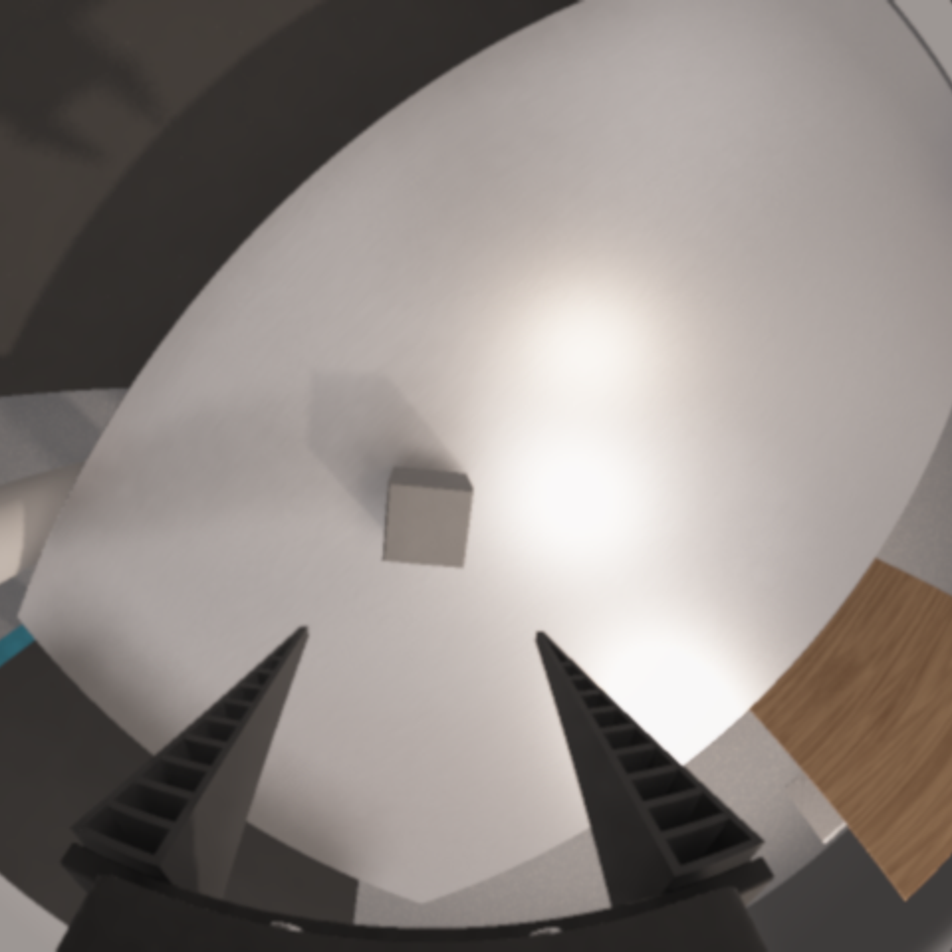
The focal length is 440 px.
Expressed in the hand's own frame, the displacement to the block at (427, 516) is 2 mm to the right, 18 mm up and 80 mm forward.
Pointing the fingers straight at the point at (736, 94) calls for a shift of 249 mm to the right and 340 mm up.
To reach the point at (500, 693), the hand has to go right.
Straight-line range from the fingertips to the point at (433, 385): 147 mm.
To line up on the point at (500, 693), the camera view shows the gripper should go down.
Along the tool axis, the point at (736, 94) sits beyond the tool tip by 122 mm.
